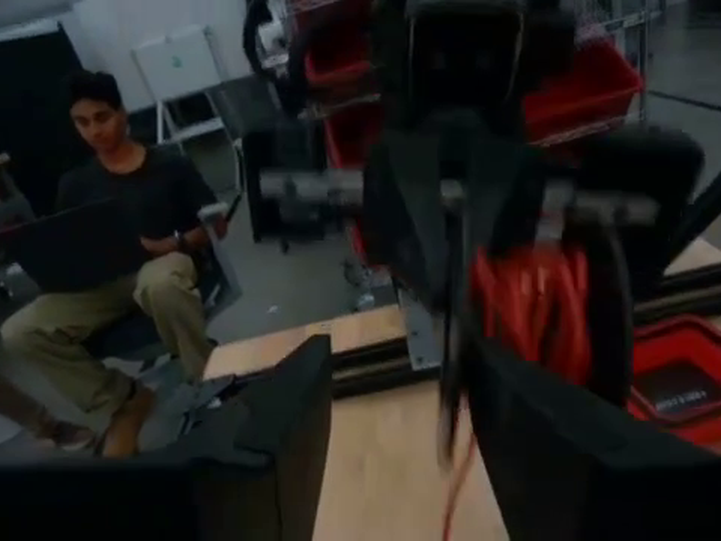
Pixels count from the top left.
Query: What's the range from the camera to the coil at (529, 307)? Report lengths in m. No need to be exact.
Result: 0.13 metres
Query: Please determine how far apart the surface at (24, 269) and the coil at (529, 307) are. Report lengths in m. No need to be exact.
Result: 1.68 metres
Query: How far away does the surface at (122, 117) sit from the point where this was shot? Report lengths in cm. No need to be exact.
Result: 170 centimetres
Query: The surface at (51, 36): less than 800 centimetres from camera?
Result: Yes
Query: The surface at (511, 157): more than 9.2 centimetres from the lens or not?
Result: Yes
